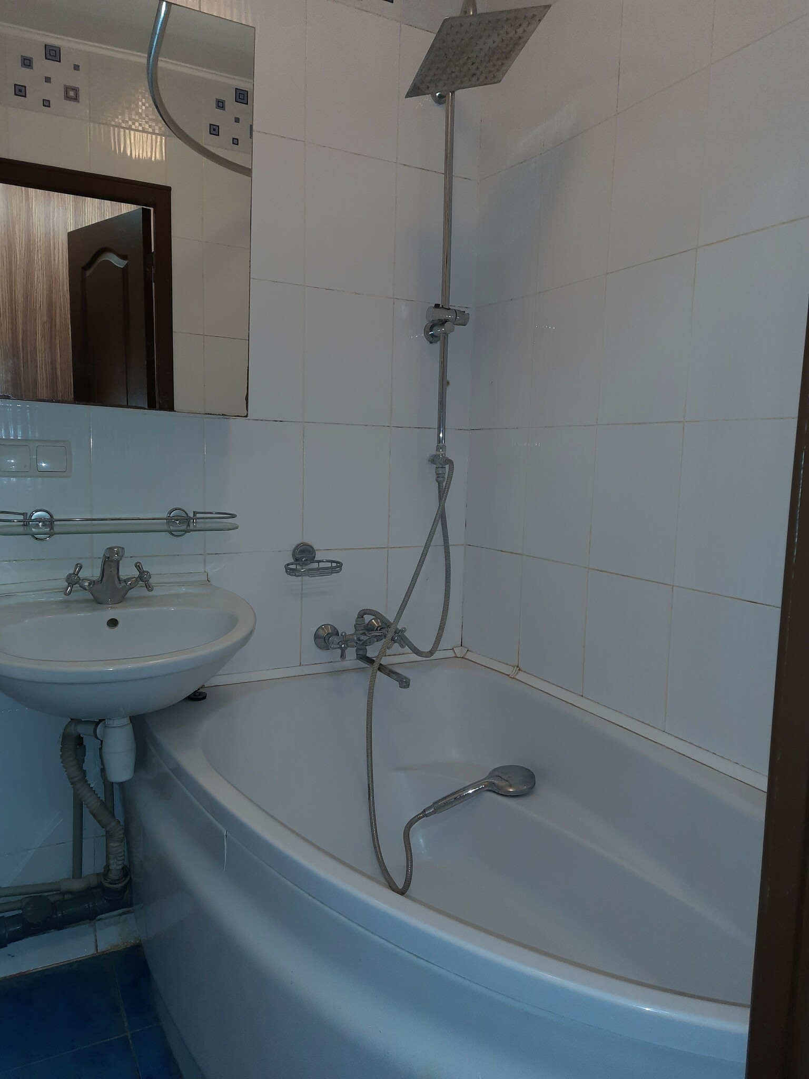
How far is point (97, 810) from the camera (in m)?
1.585
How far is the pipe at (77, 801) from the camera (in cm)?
170.6
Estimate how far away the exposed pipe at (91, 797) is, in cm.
164.0
